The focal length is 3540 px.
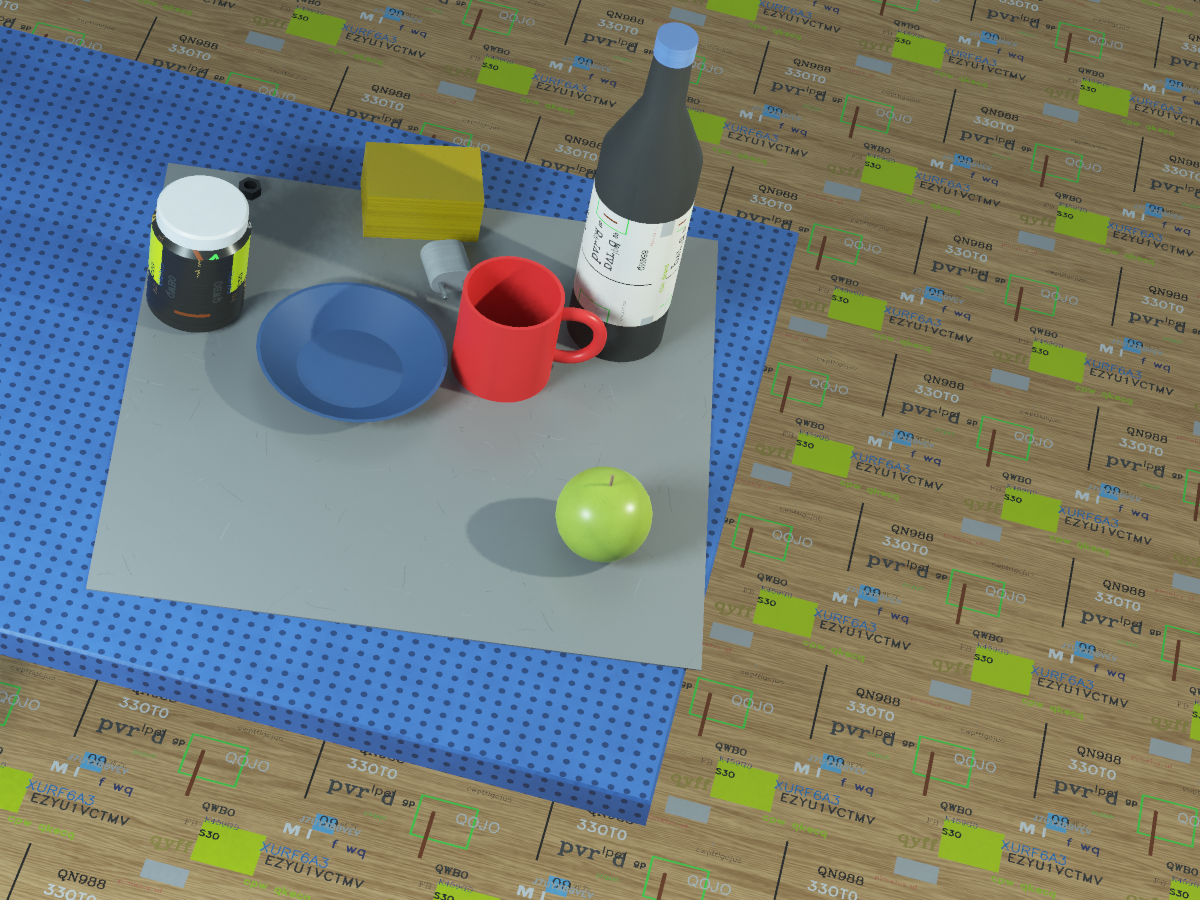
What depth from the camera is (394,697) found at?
2475 mm

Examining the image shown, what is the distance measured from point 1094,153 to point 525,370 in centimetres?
158.7

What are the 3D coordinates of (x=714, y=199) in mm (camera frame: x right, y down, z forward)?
(127, -279, 3938)

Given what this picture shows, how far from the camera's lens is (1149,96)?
4166mm

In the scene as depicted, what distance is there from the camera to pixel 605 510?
2538 mm

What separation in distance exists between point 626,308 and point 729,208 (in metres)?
1.271

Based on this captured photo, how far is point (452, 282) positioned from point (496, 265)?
7.9cm

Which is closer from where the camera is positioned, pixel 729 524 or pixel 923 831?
pixel 923 831

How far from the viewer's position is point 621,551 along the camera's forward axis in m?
2.553

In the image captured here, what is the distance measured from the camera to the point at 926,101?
4.101 m

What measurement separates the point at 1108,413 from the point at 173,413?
1468mm

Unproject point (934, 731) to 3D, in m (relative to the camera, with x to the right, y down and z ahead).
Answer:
(0.329, 0.277, 3.478)

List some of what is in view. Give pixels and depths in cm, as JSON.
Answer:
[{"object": "charger", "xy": [445, 265], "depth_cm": 272.9}, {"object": "nut", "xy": [252, 185], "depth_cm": 278.6}]

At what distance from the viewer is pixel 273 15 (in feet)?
13.235

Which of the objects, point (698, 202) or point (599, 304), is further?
point (698, 202)

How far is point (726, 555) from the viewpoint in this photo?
11.782ft

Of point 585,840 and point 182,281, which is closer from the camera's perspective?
point 182,281

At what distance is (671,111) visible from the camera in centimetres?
255.9
